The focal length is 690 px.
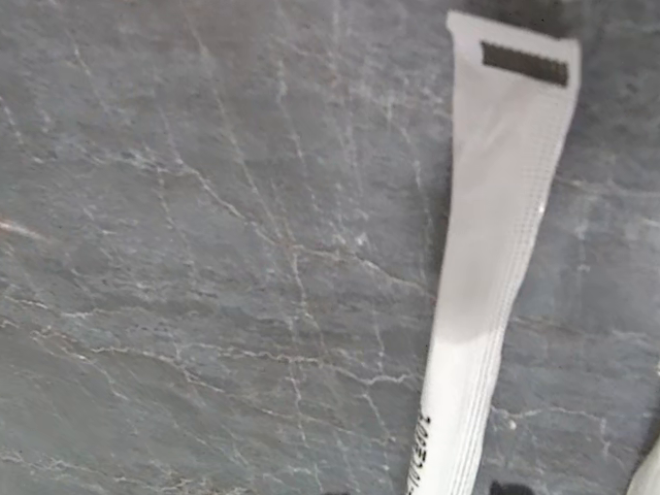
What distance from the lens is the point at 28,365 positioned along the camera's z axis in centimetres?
18.7

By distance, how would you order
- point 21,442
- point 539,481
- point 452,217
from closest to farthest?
point 452,217, point 539,481, point 21,442

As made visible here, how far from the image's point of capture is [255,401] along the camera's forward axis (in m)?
0.153

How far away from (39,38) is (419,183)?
6.0cm

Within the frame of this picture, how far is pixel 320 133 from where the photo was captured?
0.314ft

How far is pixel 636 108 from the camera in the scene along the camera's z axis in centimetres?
7.3

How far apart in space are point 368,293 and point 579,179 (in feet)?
0.139

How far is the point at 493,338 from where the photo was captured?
109 mm

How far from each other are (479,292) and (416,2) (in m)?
0.044

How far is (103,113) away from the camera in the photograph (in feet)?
0.367

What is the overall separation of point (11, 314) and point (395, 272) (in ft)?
0.339

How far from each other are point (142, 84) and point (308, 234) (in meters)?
0.032

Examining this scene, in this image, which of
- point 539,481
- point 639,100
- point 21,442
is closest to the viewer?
point 639,100

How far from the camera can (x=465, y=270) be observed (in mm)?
102

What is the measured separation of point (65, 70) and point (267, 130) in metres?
0.033

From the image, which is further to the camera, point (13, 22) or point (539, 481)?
point (539, 481)

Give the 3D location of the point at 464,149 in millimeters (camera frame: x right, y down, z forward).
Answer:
(17, -12, 87)

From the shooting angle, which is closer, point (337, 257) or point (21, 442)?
point (337, 257)

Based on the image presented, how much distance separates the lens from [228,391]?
0.155 metres

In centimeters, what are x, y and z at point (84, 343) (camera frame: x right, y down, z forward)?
(-5.3, 1.9, 16.7)

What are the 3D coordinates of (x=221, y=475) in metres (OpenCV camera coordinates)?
(-0.025, 0.051, 0.186)

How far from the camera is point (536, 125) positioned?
80mm
